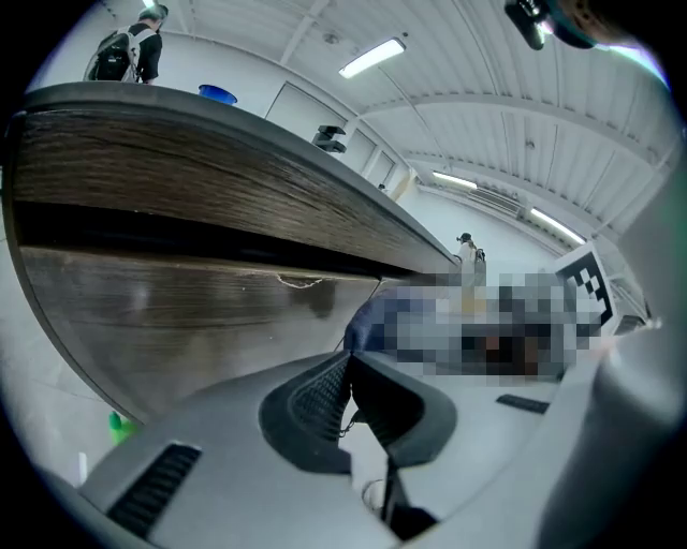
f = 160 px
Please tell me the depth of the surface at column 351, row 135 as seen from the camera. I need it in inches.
It's about 117.7 inches away.
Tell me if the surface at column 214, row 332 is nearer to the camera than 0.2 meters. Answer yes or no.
yes
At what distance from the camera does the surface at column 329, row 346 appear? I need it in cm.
About 25.6 centimeters from the camera.
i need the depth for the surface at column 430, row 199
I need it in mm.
That's 4288 millimeters.
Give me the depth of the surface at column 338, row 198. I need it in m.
0.116 meters or so.
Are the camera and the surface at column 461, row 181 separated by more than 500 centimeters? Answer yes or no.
no
